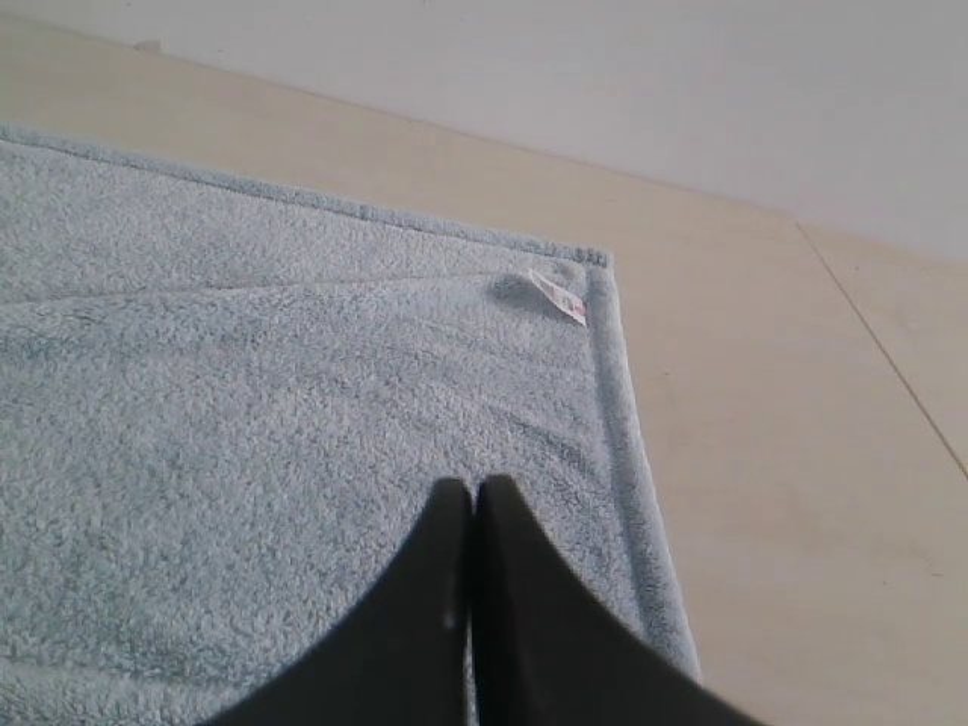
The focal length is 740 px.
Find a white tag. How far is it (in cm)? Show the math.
Pixel: (569, 303)
Endpoints: (529, 276), (584, 313)
Size in pixels = sqrt((584 - 529)^2 + (313 - 276)^2) = 66 px
Actual size ≈ 4.5 cm
Depth = focal length * actual size / size in pixels = 740 * 4.5 / 66 = 50.5 cm
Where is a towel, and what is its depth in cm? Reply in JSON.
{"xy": [250, 366], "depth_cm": 36.2}
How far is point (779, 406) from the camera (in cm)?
45.6
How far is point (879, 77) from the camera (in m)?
0.604
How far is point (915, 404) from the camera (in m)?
0.498
